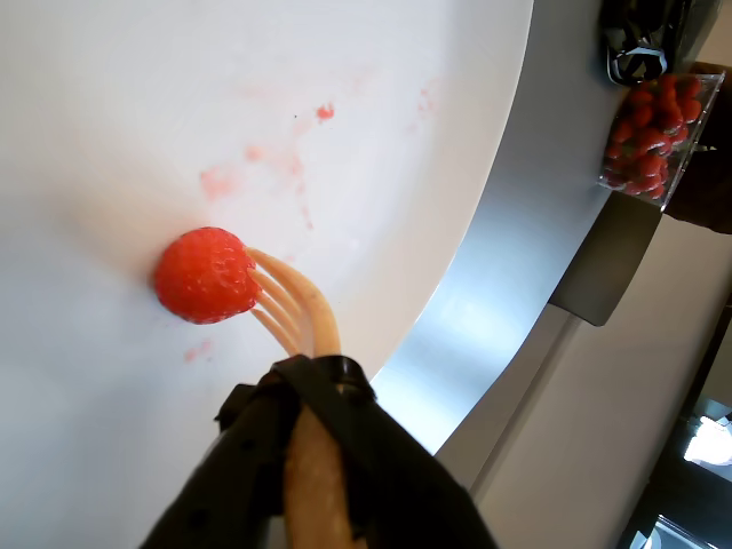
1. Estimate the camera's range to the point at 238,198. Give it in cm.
20.4 cm.
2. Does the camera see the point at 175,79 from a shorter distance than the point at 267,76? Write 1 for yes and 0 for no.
1
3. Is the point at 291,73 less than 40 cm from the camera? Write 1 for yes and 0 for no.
1
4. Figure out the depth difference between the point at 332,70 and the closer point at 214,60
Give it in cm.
4.0 cm.
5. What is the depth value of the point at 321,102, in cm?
21.8 cm.
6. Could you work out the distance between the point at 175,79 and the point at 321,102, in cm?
5.9 cm.
